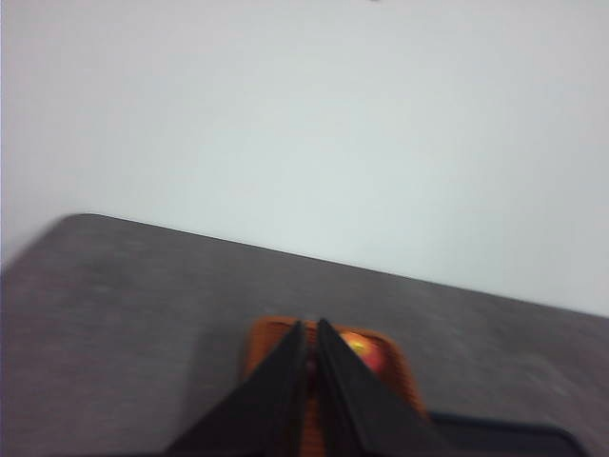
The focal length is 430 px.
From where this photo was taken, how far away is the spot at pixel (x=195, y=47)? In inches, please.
26 inches from the camera.
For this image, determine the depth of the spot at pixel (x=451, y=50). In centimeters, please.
Somewhere near 71 centimeters.
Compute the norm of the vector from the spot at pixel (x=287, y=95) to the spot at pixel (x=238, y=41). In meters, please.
~0.11 meters
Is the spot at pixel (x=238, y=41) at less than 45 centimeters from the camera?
Nope.
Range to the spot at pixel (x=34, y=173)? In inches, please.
28 inches.
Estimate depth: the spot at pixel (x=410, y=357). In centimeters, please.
I'd estimate 66 centimeters.
